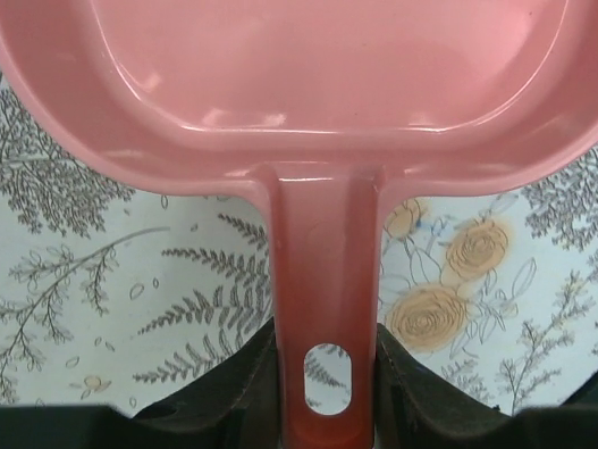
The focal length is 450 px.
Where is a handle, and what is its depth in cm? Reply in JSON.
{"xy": [325, 224], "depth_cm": 10.6}
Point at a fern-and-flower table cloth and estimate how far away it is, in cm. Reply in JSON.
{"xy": [118, 290], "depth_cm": 18.3}
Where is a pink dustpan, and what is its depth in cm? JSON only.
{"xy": [325, 113], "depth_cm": 11.9}
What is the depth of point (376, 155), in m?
0.111
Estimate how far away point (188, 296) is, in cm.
18.8
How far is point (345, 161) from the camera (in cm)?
10.5
